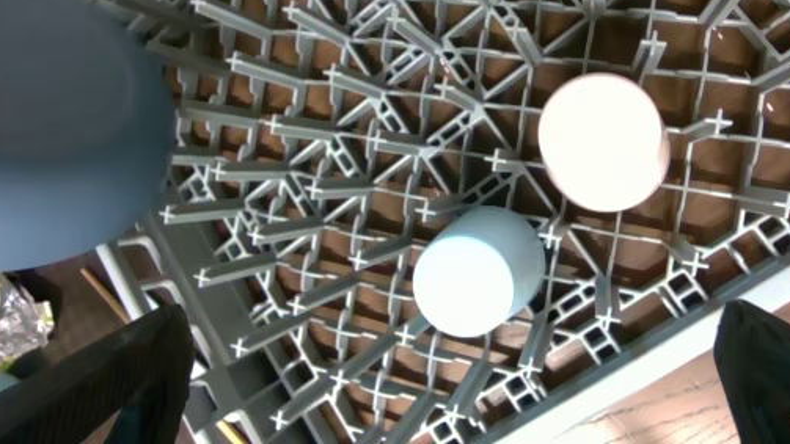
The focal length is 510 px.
### From the wrist camera's view, toward which side should the pink cup at pixel x=602, y=141 be moved to get in line with the gripper?
Left

### If the robot picked up the light blue cup at pixel x=478, y=270 and carried it over to the pink cup at pixel x=602, y=141, would it move up or down in the image?
Up

### Tell me whether the light blue cup at pixel x=478, y=270 is left or right of the pink cup at pixel x=602, y=141 in the image.
Left

